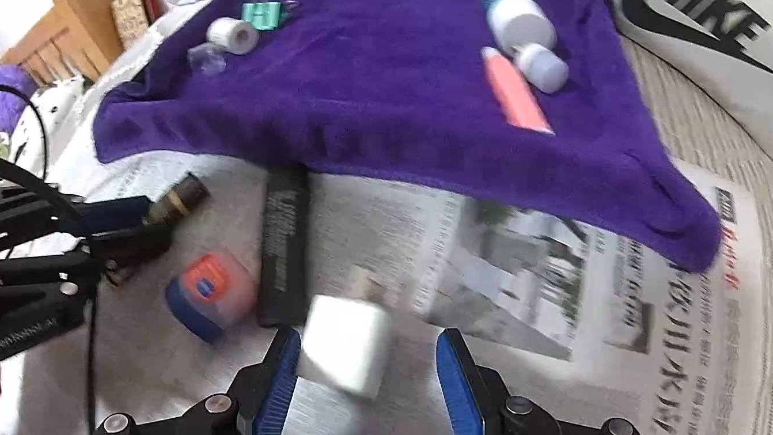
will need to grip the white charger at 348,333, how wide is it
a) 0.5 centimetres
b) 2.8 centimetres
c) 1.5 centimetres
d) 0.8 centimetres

b

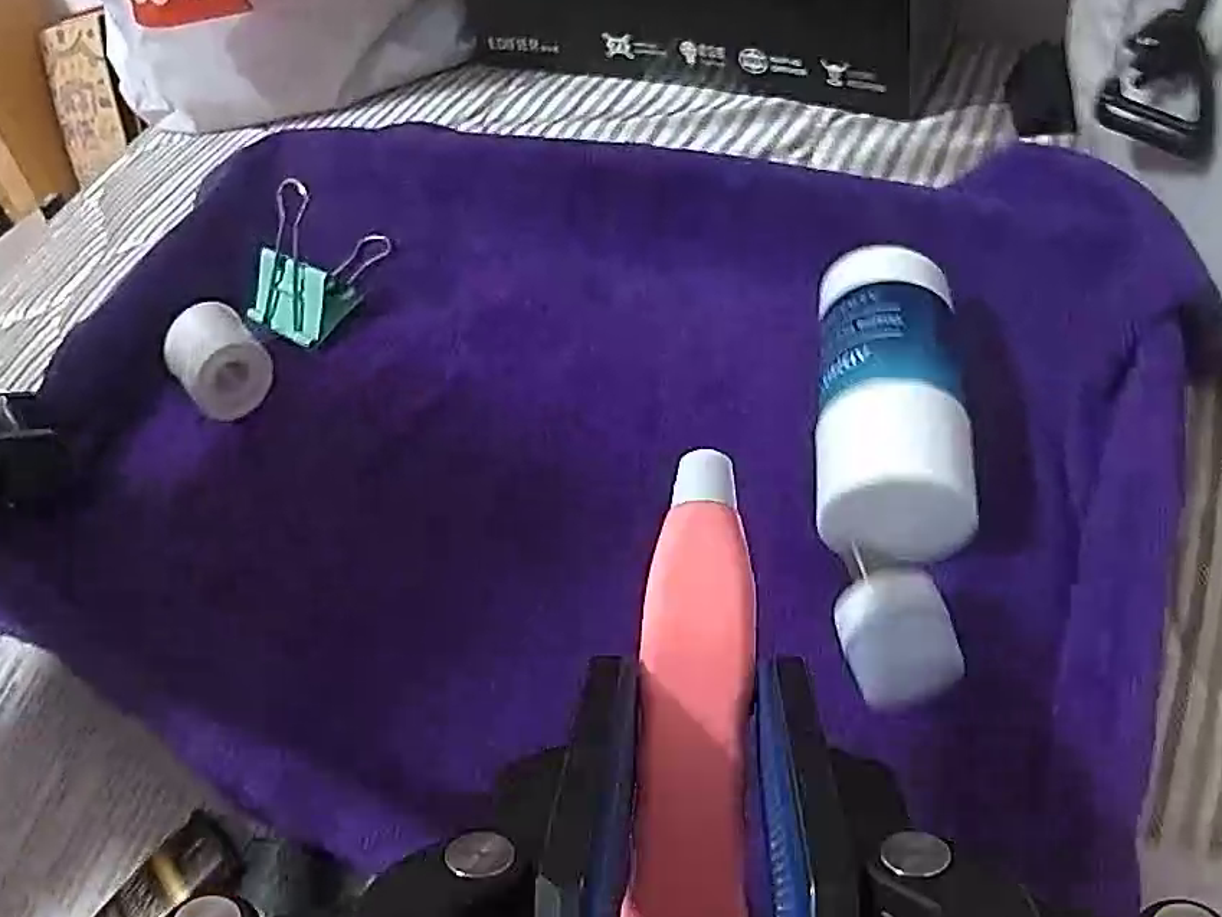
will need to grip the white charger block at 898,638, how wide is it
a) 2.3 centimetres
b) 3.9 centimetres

a

